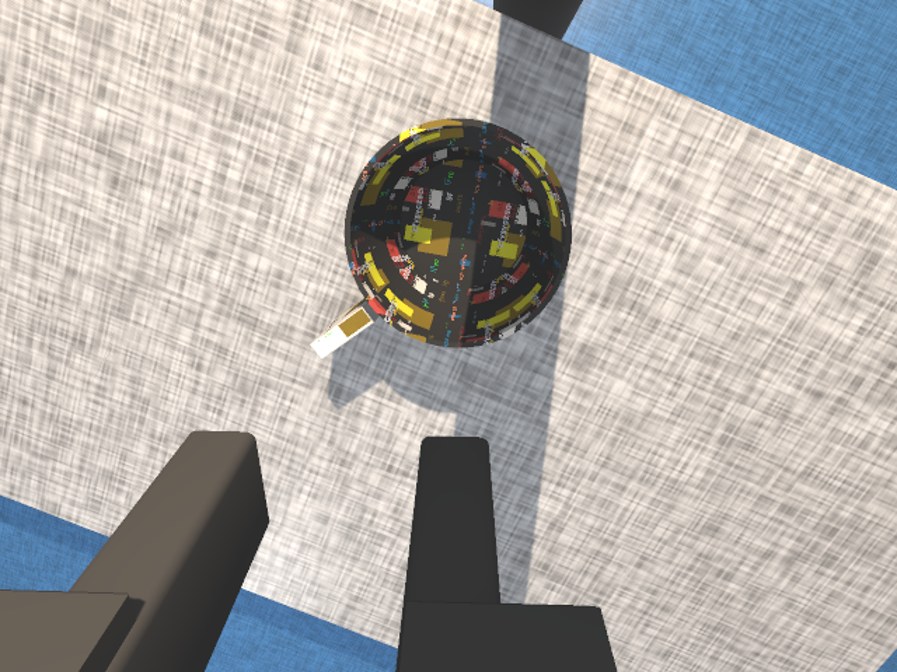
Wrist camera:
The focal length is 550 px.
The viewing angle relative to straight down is 18°.
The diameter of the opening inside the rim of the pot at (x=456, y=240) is 14.5 cm.
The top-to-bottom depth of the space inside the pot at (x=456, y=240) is 8.9 cm.
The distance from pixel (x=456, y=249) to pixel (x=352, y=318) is 11.1 cm.
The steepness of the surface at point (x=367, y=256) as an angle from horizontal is 81°.
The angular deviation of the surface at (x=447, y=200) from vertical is 90°.
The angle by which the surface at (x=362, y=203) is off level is 84°.
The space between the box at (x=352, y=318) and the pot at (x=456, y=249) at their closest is 1.2 cm.
